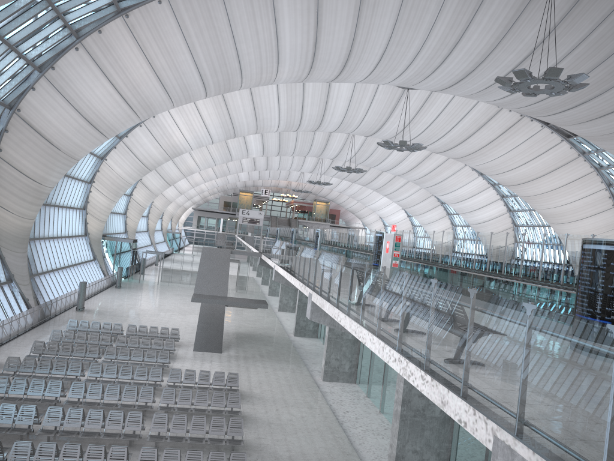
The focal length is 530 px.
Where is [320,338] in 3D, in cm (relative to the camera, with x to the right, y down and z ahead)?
(85, 683, 3355)

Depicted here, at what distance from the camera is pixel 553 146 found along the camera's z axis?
47109 millimetres

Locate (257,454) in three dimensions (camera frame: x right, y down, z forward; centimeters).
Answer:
(-142, 640, 1524)

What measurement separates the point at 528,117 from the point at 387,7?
951 inches

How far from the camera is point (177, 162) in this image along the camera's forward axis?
205 ft

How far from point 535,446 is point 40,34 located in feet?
77.6

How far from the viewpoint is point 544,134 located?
46.3 metres

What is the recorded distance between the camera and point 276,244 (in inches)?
948

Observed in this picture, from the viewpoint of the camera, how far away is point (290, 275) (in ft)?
60.3

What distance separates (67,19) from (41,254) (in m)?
17.4

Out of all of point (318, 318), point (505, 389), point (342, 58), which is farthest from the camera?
point (342, 58)

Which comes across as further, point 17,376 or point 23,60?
point 23,60

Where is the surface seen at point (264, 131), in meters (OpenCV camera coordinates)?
(-3.98, -9.35, 50.07)

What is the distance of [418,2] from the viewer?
85.0ft

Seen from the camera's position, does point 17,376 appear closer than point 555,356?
No

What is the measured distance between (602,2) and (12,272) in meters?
32.9

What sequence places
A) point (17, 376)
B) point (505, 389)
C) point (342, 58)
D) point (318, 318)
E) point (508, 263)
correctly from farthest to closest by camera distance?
point (342, 58) > point (17, 376) > point (508, 263) > point (318, 318) > point (505, 389)

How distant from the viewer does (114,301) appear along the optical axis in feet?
128

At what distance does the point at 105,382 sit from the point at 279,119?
3249 cm

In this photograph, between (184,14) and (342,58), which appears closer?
(184,14)

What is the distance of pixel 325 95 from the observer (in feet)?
145

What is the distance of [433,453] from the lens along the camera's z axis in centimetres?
1437

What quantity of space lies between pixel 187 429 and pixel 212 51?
737 inches
